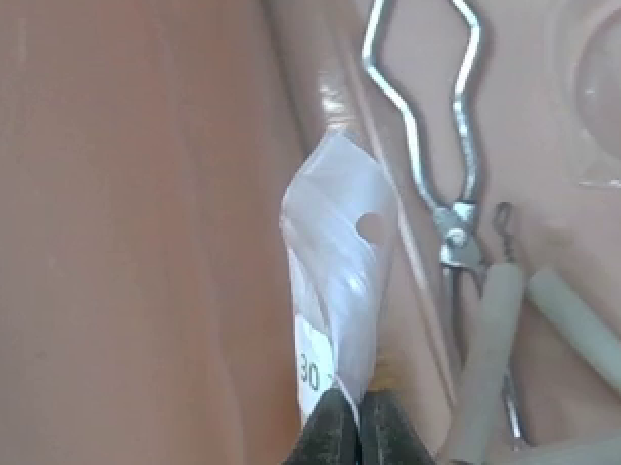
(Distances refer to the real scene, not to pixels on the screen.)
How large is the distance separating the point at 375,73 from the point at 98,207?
10.1 centimetres

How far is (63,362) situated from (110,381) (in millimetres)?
14

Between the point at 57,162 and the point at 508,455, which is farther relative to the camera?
the point at 508,455

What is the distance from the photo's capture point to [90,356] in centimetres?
16.7

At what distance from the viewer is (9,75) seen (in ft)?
0.53

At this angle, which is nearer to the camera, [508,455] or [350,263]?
[350,263]

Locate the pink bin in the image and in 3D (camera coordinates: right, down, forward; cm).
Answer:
[1, 219], at (-5.2, -0.2, 15.3)

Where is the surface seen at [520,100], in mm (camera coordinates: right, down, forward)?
(57, -36, 240)

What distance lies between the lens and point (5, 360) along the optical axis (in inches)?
5.81

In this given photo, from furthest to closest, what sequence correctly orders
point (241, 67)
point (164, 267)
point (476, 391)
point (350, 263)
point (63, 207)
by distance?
1. point (241, 67)
2. point (476, 391)
3. point (164, 267)
4. point (63, 207)
5. point (350, 263)

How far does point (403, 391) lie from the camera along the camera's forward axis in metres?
0.25

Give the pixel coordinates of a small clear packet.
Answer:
(340, 247)

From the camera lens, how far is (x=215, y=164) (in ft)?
0.78

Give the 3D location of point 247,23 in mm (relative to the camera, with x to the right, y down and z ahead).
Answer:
(-18, -59, 260)

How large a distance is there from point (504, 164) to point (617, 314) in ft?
0.17

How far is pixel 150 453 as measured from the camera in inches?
7.00

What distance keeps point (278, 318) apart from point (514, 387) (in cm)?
7.0

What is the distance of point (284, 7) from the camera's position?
0.848 feet

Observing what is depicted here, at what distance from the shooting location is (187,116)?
22.6 cm
